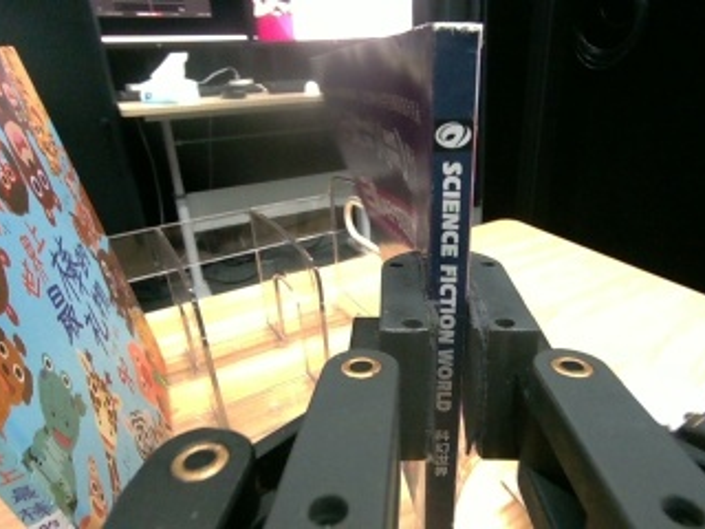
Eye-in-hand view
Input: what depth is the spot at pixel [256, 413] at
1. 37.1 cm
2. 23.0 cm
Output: 1. 37.1 cm
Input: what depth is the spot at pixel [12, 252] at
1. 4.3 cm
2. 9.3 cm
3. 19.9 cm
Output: 3. 19.9 cm
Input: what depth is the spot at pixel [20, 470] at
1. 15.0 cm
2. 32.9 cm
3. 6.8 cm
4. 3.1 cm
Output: 1. 15.0 cm
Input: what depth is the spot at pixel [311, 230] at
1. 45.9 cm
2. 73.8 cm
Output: 1. 45.9 cm
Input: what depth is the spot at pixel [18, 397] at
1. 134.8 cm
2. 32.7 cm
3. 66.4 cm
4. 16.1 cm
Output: 4. 16.1 cm
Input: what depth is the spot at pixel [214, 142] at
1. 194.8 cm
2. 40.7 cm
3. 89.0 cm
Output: 1. 194.8 cm
